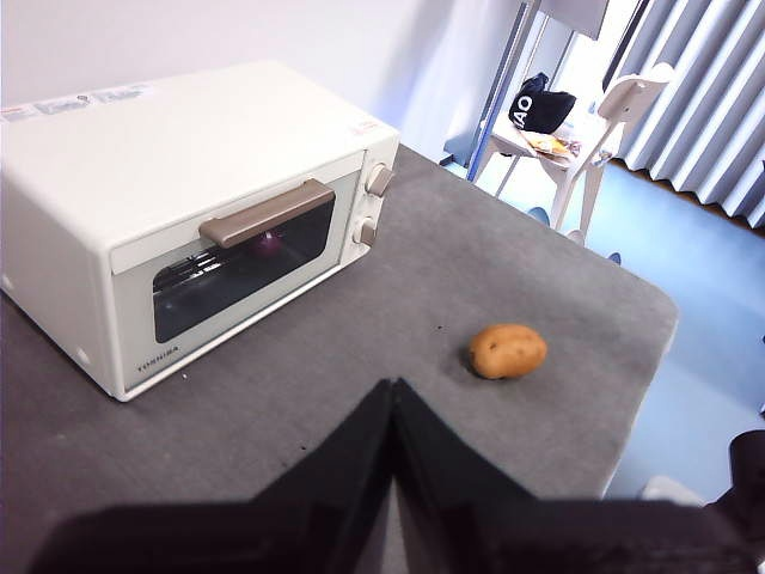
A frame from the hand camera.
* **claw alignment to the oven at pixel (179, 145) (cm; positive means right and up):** -19, 2
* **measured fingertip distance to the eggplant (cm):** 43
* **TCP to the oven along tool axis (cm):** 39
